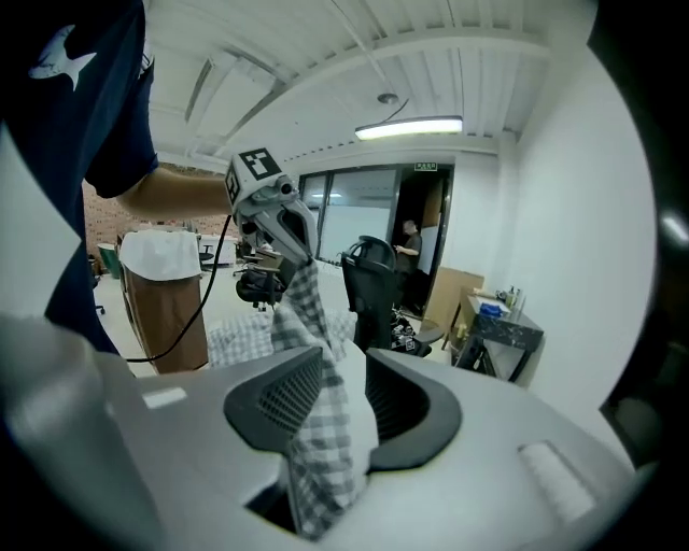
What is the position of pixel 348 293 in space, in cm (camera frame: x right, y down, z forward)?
(1.8, 15.9, 108.5)

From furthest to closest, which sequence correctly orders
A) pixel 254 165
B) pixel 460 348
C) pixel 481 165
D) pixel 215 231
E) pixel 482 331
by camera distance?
1. pixel 215 231
2. pixel 481 165
3. pixel 460 348
4. pixel 482 331
5. pixel 254 165

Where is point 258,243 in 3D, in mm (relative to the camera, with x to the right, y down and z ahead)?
(-154, -46, 266)

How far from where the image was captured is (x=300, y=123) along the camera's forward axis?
6.566ft

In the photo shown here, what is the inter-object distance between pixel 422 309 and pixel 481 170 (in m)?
2.352

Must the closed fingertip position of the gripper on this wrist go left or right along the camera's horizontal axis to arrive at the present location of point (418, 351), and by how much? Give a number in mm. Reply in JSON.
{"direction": "right", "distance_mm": 426}

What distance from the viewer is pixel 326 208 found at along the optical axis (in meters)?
3.555

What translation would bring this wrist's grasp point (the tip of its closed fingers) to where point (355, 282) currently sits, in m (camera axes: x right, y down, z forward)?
(0.071, 0.027, 0.895)

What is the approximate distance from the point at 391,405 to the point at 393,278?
0.585m

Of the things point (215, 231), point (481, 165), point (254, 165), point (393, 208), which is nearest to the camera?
point (254, 165)

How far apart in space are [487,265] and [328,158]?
3.310 m

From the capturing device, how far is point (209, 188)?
21.6 centimetres

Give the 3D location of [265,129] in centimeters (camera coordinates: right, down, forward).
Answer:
(-137.3, -240.1, 209.7)

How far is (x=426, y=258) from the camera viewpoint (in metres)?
2.701

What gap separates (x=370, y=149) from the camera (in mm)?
2420

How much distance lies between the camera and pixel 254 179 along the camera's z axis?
185 millimetres

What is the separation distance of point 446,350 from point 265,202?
2.345 metres

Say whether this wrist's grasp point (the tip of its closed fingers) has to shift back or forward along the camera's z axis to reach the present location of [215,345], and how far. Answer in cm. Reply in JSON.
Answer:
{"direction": "forward", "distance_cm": 19.7}

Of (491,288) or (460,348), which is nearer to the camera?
(460,348)

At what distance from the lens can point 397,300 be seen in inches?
105.15

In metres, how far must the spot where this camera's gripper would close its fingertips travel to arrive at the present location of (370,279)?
0.684

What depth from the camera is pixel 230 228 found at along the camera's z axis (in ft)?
12.606

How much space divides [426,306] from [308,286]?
2505 mm

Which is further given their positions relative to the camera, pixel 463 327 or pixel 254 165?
pixel 463 327

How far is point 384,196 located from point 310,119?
5.887 feet

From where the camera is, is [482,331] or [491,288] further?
[491,288]

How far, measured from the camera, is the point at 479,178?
1.666 m
